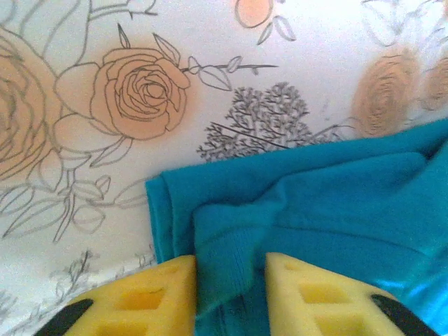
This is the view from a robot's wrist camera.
* **lateral correction for the teal t-shirt at (336, 209):** right
* **the teal t-shirt at (336, 209) distance along gripper axis (mm):** 21
